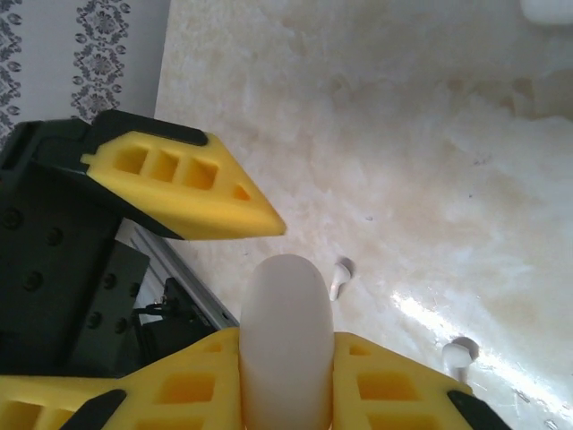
- the charging case near 285,340 camera distance: 7.2 cm
- the spot at 526,170 camera distance: 18.5 cm
- the spot at 362,291 camera distance: 26.7 cm
- the spot at 149,168 camera distance: 11.2 cm
- the spot at 491,189 camera distance: 19.8 cm
